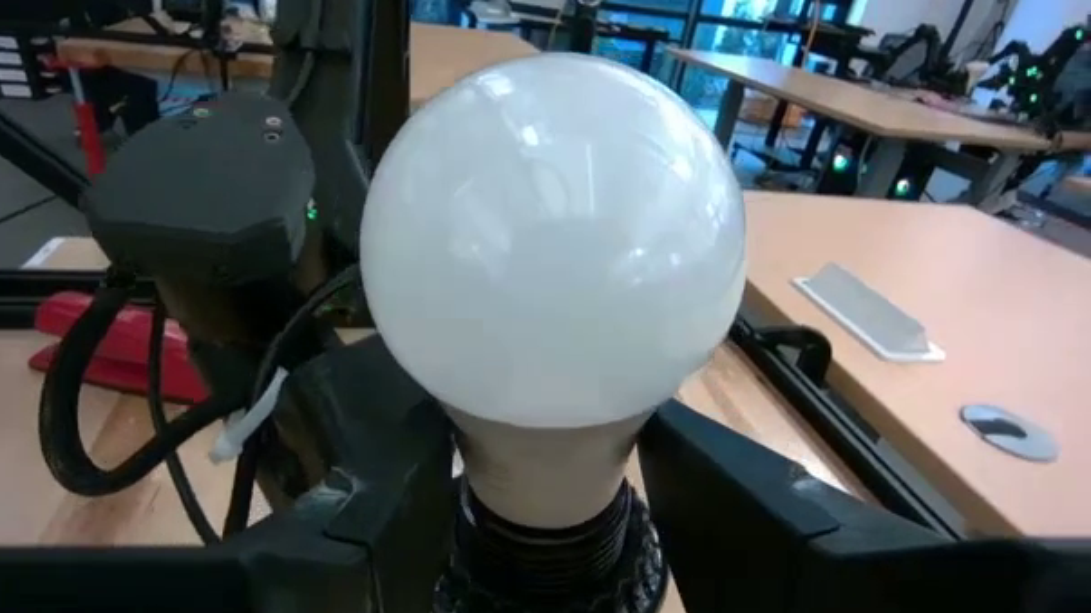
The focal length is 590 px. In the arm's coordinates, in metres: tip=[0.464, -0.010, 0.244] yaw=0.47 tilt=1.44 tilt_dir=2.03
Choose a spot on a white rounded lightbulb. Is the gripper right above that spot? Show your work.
White rounded lightbulb: pixel (556, 272)
Spot straight below the gripper: (567, 419)
Error right in the picture ≈ -0.009 m
Error up in the picture ≈ -0.021 m, ignoring height (the point only appears above the landing spot because of the viewpoint)
Picture right, in the arm's axes = (cos(yaw), sin(yaw)) = (cos(0.47), sin(0.47)) = (0.892, 0.453)
Picture up, in the arm's axes = (-sin(yaw), cos(yaw)) = (-0.453, 0.892)
Move = error right × picture right + error up × picture up = -0.009 × (0.892, 0.453) + (-0.021) × (-0.453, 0.892) = (0.001, -0.023) m
Target = tip + move = (0.464, -0.010) + (0.001, -0.023) = (0.465, -0.033) m
Length of the move = √(0.001² + (-0.023)²) = 0.023 m
Lined up (within 0.02 m)? 0.023 ≥ 0.02, so no
